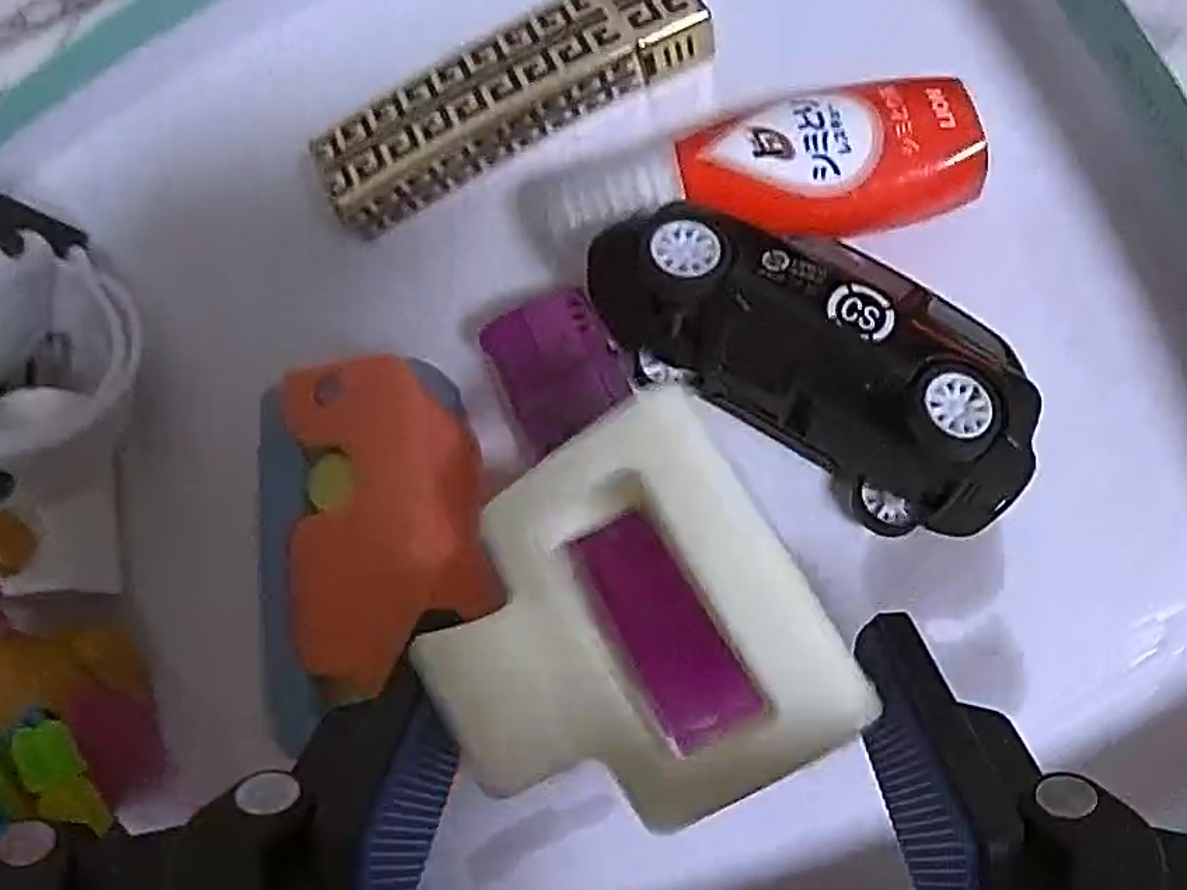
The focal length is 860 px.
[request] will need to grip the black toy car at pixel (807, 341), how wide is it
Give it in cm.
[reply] 3.2 cm
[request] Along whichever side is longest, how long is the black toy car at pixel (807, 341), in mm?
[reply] 70 mm
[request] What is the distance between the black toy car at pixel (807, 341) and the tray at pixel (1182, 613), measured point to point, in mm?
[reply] 87 mm
